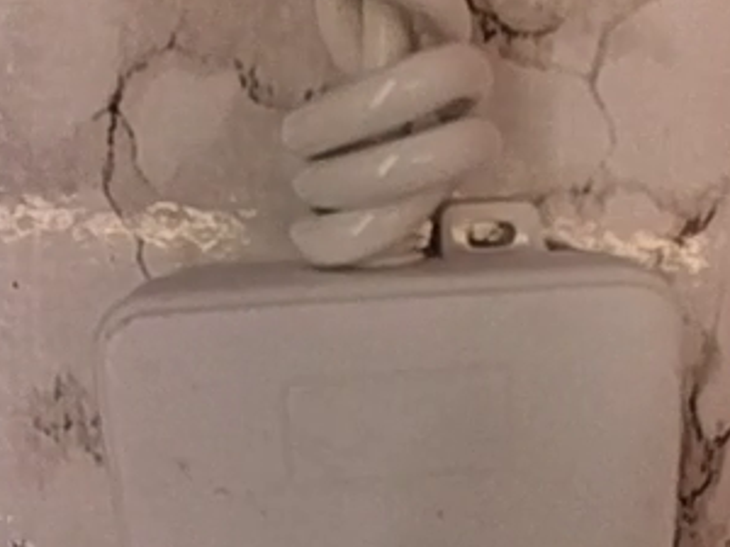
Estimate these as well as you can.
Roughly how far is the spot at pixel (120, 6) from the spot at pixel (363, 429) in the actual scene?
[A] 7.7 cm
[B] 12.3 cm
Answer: A
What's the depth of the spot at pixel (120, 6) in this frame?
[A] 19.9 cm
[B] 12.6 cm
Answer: B
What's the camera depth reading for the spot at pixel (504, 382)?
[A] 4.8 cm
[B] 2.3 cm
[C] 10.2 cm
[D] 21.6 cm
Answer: C
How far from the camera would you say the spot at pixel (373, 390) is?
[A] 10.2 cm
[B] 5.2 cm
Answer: A
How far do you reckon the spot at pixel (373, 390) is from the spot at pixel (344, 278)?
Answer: 1.4 cm
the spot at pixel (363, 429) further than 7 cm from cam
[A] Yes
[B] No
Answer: A
